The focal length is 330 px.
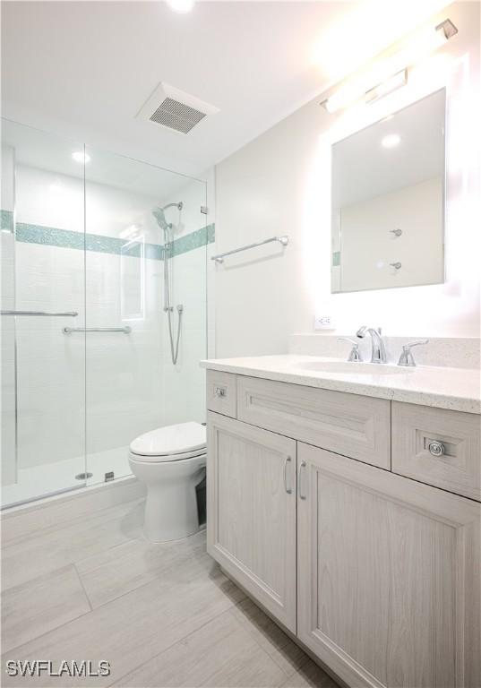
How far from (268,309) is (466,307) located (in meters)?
1.02

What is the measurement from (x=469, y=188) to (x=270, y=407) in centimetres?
104

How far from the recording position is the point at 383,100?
1406 millimetres

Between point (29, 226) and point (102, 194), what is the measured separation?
0.53m

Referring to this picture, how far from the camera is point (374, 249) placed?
146cm

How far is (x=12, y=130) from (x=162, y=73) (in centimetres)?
104

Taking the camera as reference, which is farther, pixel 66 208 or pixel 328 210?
pixel 66 208

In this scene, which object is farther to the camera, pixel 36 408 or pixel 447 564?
pixel 36 408

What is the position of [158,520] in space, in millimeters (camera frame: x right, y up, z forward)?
(-404, -863, 1634)

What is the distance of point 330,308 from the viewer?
1639mm

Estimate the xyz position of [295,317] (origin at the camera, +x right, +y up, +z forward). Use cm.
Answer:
(30, 14, 181)

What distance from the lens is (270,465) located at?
43.1 inches

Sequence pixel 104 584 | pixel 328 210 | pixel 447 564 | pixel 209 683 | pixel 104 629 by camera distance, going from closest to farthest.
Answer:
pixel 447 564 < pixel 209 683 < pixel 104 629 < pixel 104 584 < pixel 328 210

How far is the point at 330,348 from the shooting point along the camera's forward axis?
158cm

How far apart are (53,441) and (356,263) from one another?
7.38ft

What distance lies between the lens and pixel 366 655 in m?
0.83

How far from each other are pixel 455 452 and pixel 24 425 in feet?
8.02

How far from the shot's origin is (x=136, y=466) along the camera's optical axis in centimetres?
157

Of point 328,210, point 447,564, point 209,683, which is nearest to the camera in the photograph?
point 447,564

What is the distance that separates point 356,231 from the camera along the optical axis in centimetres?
152

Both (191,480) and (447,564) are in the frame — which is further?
(191,480)

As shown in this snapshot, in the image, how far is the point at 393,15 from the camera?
1245 mm

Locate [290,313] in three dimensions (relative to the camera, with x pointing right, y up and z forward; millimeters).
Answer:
(276, 170, 1836)
